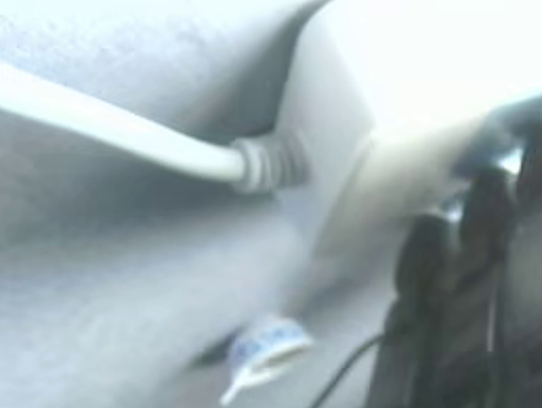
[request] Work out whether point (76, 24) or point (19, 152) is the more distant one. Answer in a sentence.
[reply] As for point (76, 24) and point (19, 152), the farther away is point (19, 152).
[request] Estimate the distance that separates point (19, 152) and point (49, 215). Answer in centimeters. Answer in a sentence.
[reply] The distance of point (19, 152) from point (49, 215) is about 2.8 cm.
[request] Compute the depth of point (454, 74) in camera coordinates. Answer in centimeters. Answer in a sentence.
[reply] The depth of point (454, 74) is 14.4 cm.
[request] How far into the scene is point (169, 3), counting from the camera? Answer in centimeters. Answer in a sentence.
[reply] Looking through the camera, point (169, 3) is about 13.8 cm away.
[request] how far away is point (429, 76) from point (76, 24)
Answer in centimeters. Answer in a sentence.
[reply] Going straight from point (76, 24) to point (429, 76) covers 6.4 cm.
